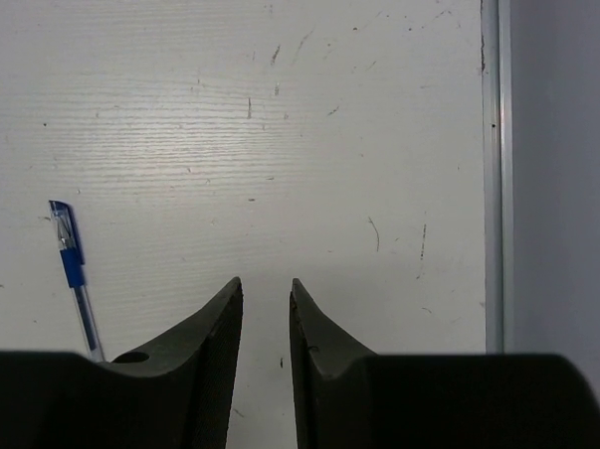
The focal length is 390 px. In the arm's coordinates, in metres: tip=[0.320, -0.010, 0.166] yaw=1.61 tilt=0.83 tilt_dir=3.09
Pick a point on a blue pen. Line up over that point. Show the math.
Blue pen: pixel (73, 257)
Spot straight below the gripper: (255, 253)
Gap right in the image ≈ -0.135 m
Gap up in the image ≈ -0.002 m
Image right, in the arm's axes = (cos(yaw), sin(yaw)) = (cos(1.61), sin(1.61)) = (-0.039, 0.999)
Image up, in the arm's axes = (-sin(yaw), cos(yaw)) = (-0.999, -0.039)
Move = gap right · image right + gap up · image up = -0.135 · (-0.039, 0.999) + (-0.002) · (-0.999, -0.039) = (0.007, -0.135) m
Goal = tip + move = (0.320, -0.010) + (0.007, -0.135) = (0.327, -0.145) m
Distance to move = √(0.007² + (-0.135)²) = 0.135 m
Lined up to begin with (within 0.02 m)? 0.135 ≥ 0.02, so no
